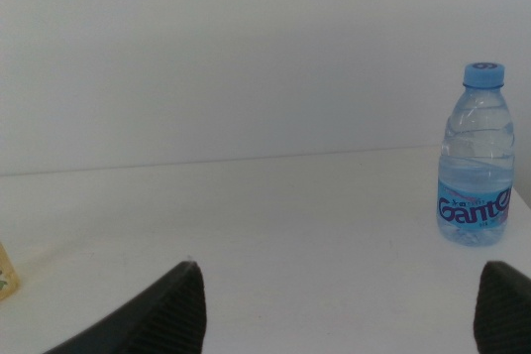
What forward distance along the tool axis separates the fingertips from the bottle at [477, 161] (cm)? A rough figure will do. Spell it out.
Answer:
twenty-six centimetres
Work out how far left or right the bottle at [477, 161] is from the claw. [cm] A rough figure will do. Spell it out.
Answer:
thirteen centimetres to the right
